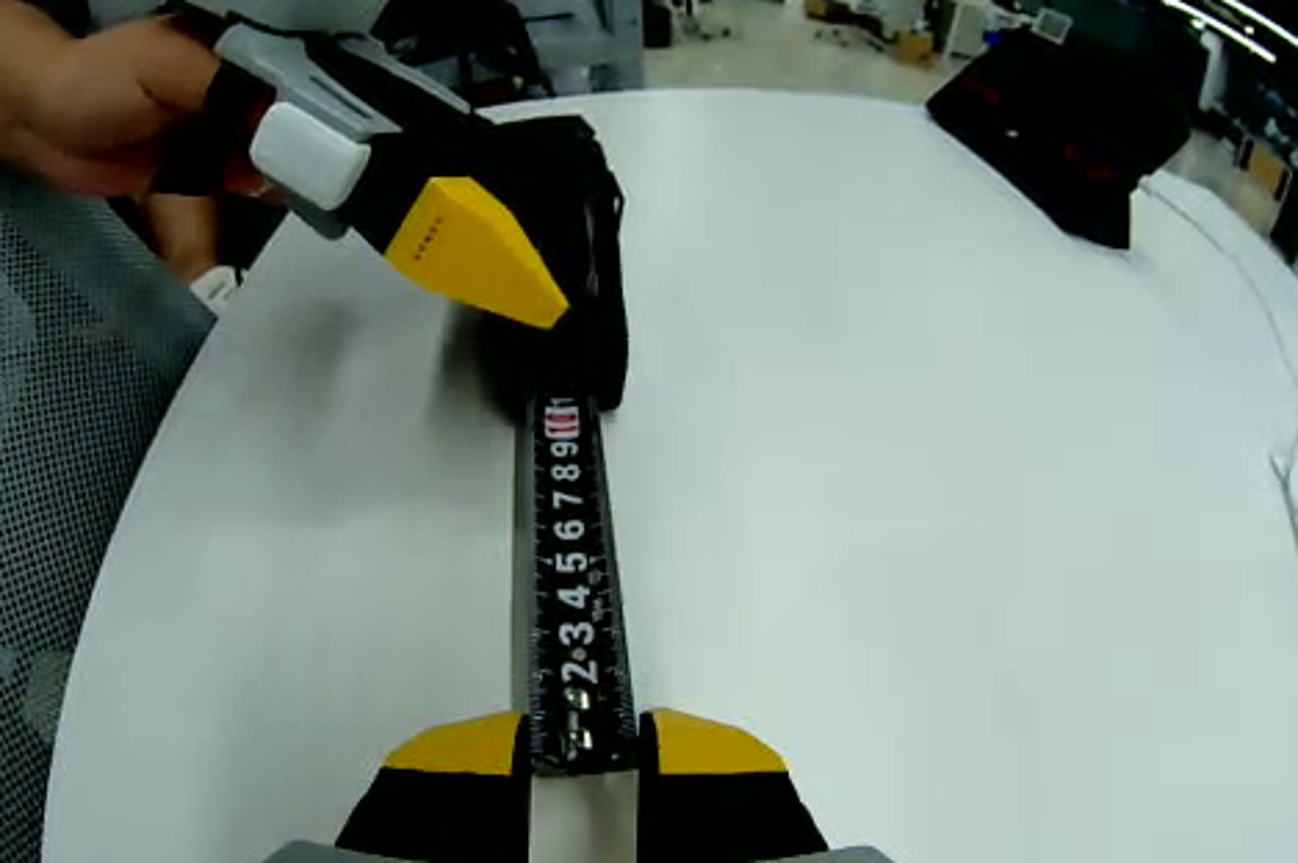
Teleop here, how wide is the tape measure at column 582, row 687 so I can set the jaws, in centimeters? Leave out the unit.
2.0
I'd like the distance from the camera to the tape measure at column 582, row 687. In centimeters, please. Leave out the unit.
11.6
